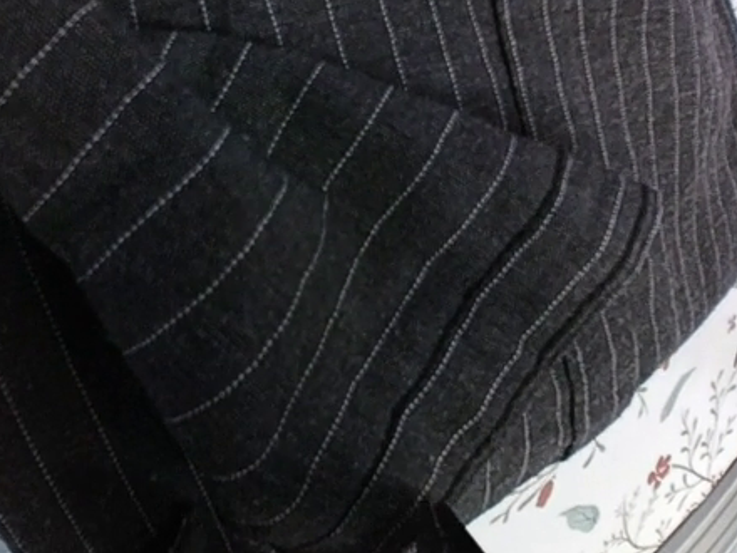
How far does the spot at pixel (339, 109) lie from the point of view of this shot in meters? -> 0.090 m
I'd like to know which is nearer the camera: the spot at pixel (716, 357) or the spot at pixel (615, 103). -> the spot at pixel (615, 103)
I need the actual distance from the spot at pixel (203, 397) to the spot at pixel (339, 109), not the on-screen one. Use meters. -> 0.050 m
Need depth of the spot at pixel (639, 458) from the camera. Use meters. -> 0.216 m
